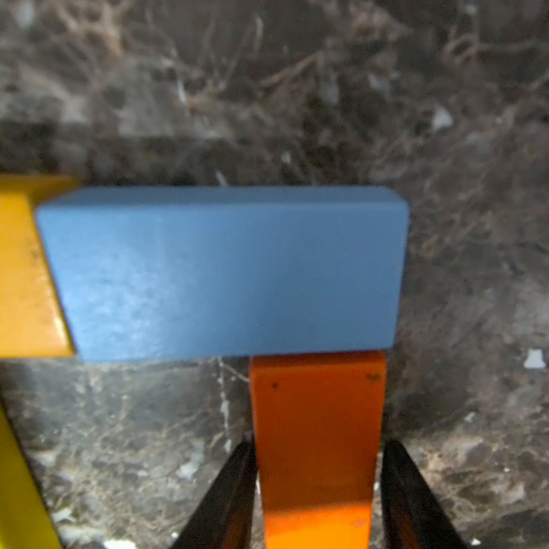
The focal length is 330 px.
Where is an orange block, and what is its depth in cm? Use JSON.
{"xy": [318, 396], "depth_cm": 7.5}
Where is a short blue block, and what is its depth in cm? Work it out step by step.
Position in the image: (190, 273)
Endpoints: (52, 275), (402, 270)
Span in pixels = √((402 - 52)² + (275 - 270)²) = 350 px
Real span ≈ 6.0 cm
Distance = focal length × real span / span in pixels = 330 × 6.0 / 350 = 5.7 cm
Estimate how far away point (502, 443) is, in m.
0.10
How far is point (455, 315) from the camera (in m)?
0.08
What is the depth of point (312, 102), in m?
0.06
